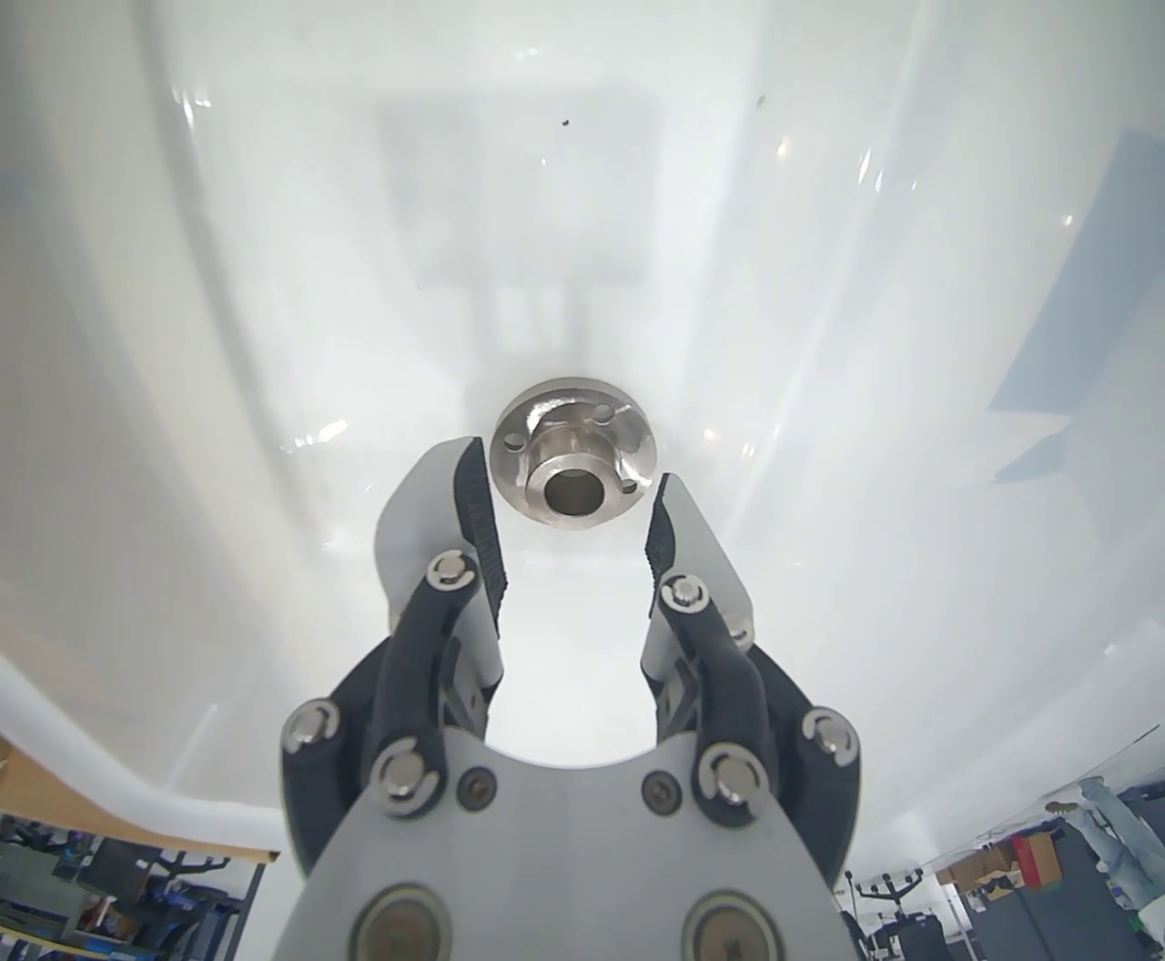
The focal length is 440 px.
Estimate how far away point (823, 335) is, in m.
0.131
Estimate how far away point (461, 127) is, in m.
0.099
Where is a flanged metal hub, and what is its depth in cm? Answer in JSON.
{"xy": [574, 454], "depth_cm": 12.8}
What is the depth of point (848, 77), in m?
0.094
